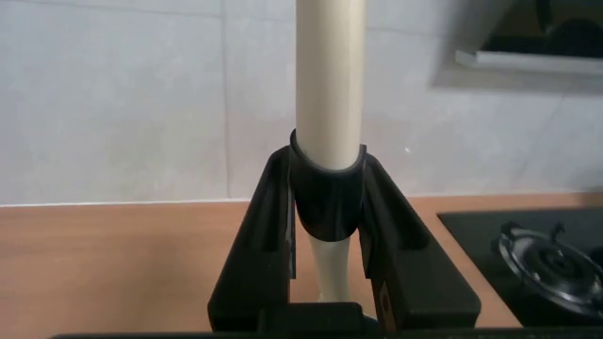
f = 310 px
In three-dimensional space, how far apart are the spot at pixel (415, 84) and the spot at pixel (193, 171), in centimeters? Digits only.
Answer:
49.2
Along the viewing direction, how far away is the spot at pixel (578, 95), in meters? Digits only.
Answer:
0.660
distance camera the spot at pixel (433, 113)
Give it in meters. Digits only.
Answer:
0.638
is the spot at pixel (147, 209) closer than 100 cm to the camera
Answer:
yes
